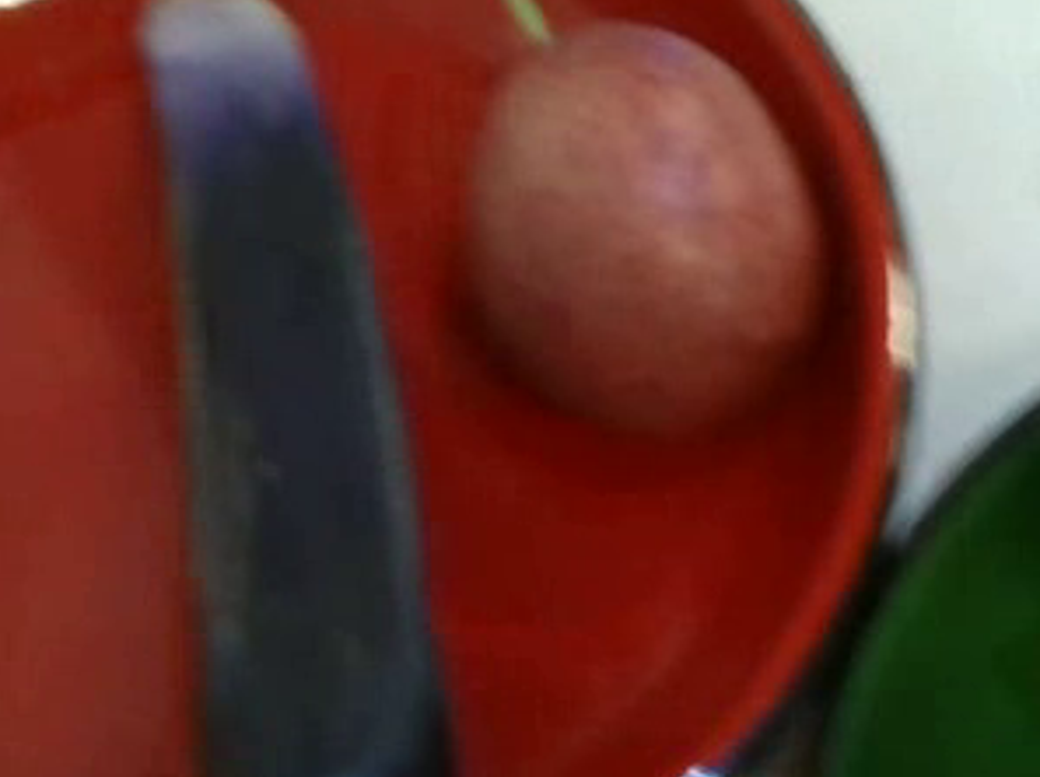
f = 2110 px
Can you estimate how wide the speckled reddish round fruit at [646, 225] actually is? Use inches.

2.3 in

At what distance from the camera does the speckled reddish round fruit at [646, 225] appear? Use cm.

33.2 cm

